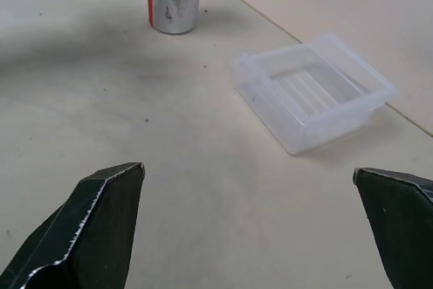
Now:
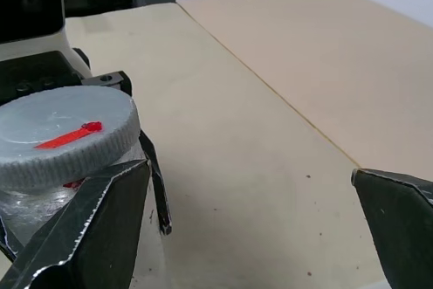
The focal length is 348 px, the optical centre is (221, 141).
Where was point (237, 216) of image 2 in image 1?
[142, 45]
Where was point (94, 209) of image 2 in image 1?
on the gripper
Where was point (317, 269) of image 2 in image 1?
[210, 75]
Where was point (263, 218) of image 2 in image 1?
[165, 46]
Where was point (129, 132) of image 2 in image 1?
moved
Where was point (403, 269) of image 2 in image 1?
on the gripper
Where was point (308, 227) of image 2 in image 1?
[203, 50]
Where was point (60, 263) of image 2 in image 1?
on the gripper
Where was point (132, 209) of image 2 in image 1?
on the gripper
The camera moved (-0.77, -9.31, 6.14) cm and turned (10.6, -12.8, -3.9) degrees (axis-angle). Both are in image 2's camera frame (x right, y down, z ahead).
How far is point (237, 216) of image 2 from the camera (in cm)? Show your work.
Same point in image 1: (142, 45)
Lens distortion: small
With the camera's turn undone = (142, 45) rotated by (-10.6, 12.8, 3.9) degrees = (227, 111)
Shift in y = 111 - 216 = -105 px
Pixels from centre = 111 - 141 = -30 px
Depth = (focal length * move down - pixels from centre * move ahead) / shift = (348 * (-9.31) - (-30) * 6.14) / (-105) = (-3239.88 - (-184.2)) / (-105) = -3055.68 / (-105) = 29.1 cm
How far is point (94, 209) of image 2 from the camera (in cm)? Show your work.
Same point in image 1: it moves with the camera, so can't triangulate
Depth by eye ≈ 6.6 cm
